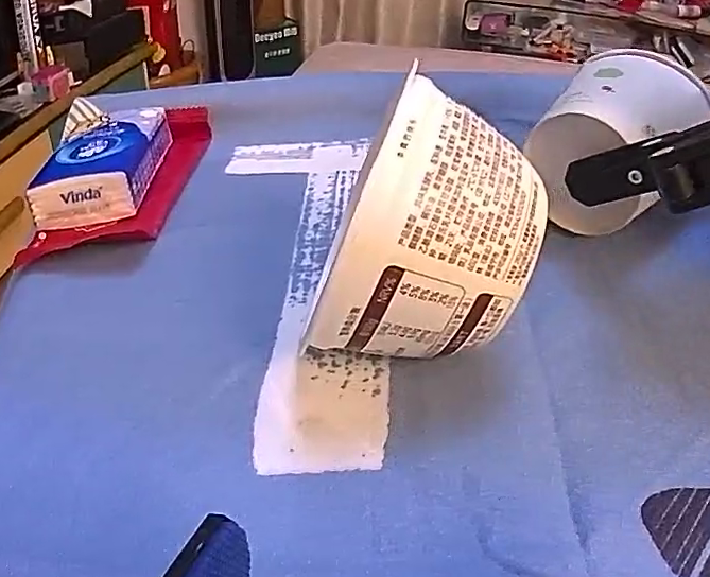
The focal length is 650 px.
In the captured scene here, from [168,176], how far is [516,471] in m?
0.22

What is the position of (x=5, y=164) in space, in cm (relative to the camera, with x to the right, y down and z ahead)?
(-83.6, -30.2, 137.3)

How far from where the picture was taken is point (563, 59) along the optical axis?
2195mm

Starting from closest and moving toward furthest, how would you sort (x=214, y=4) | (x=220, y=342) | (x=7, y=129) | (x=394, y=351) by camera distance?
1. (x=394, y=351)
2. (x=220, y=342)
3. (x=7, y=129)
4. (x=214, y=4)

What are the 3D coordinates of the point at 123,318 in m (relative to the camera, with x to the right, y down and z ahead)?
(-0.087, 0.010, 0.233)

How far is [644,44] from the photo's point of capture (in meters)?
2.14

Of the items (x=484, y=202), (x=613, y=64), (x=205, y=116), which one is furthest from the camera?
(x=205, y=116)

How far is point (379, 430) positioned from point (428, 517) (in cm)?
3.3

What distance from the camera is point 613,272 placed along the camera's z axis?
0.24 metres

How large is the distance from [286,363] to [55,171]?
15.2cm

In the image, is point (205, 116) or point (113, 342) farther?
point (205, 116)

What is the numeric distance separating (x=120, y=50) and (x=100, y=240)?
181.2 centimetres

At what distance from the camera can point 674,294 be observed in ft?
0.75

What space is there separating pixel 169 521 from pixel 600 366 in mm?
140

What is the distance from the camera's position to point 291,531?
0.521 feet

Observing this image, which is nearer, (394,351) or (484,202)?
(484,202)

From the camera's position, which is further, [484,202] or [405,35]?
[405,35]

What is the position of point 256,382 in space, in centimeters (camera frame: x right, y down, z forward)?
(-3.1, 2.9, 20.3)

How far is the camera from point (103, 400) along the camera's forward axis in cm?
20.0

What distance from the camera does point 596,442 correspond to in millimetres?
175

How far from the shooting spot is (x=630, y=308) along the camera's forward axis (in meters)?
0.22

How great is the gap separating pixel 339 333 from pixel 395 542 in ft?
0.18

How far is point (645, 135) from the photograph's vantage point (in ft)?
0.75
